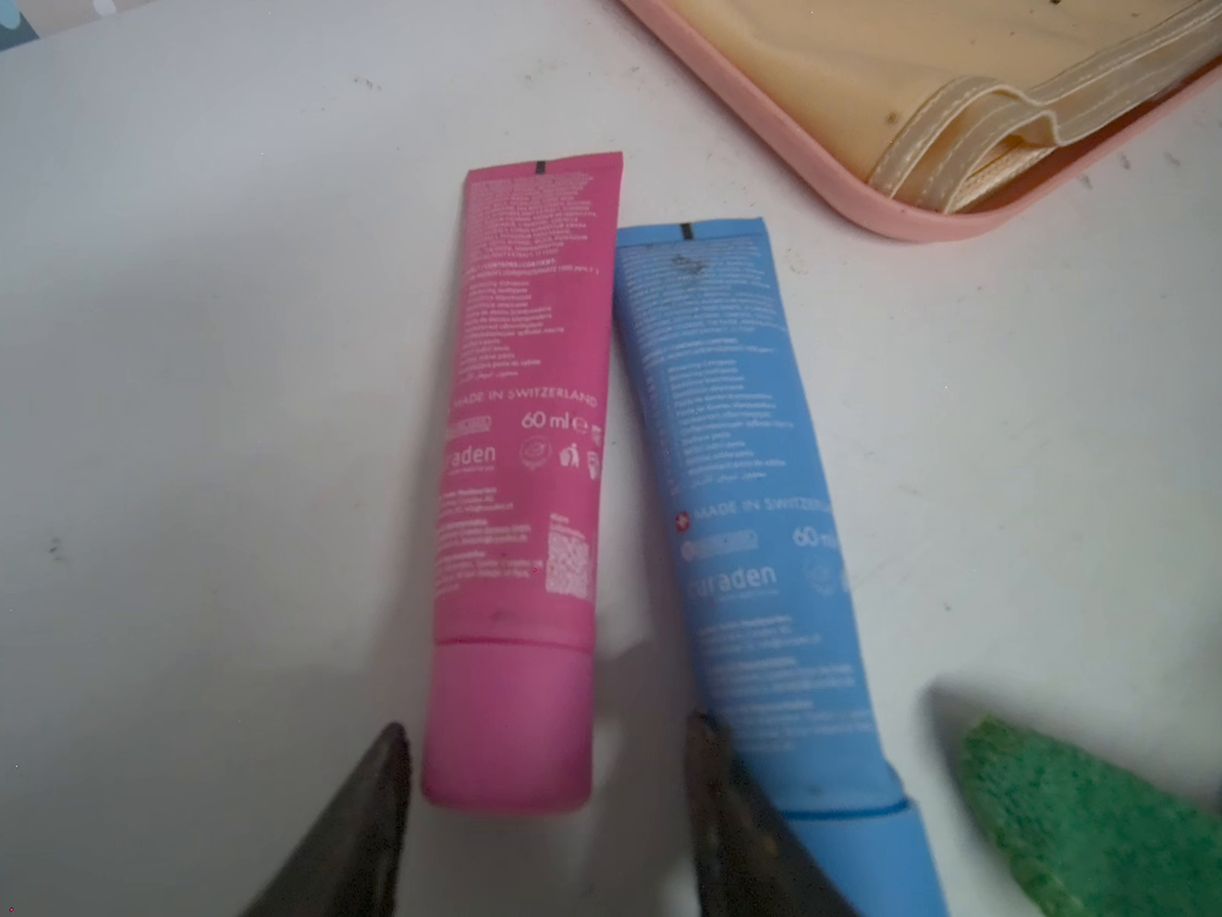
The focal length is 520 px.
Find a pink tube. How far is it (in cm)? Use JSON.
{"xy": [524, 445], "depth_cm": 10.2}
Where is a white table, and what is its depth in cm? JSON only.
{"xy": [127, 398], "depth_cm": 12.9}
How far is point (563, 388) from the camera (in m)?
0.108
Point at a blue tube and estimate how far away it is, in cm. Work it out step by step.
Pixel: (740, 494)
Endpoints: (685, 600), (843, 558)
Apparent span = √((843 - 685)² + (600 - 558)²) = 163 px
Actual span ≈ 3.0 cm
Depth = focal length × actual span / apparent span = 520 × 3.0 / 163 = 9.6 cm
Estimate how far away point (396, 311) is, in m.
0.138
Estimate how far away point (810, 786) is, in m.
0.078
